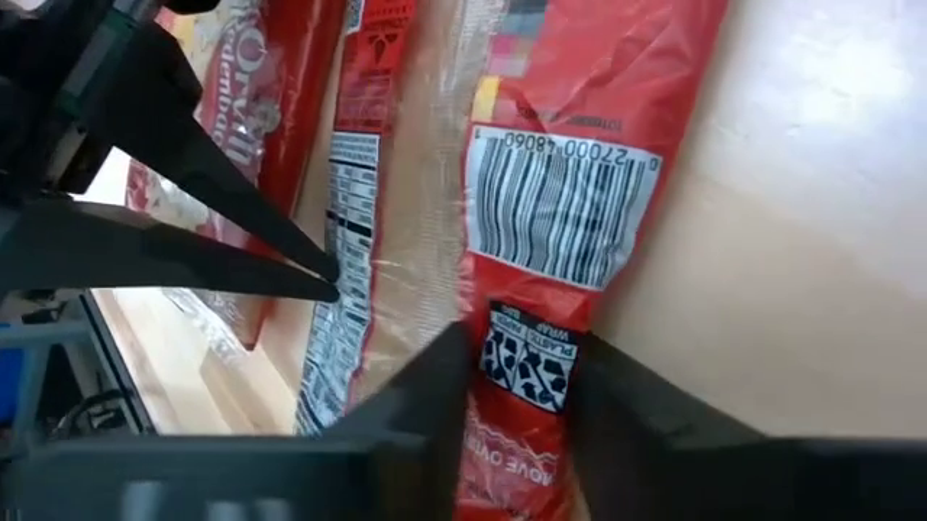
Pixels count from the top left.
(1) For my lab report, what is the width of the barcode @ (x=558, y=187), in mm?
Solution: 34 millimetres
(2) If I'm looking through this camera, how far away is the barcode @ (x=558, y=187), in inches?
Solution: 3.3 inches
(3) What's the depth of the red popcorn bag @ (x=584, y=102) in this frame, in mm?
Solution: 81 millimetres
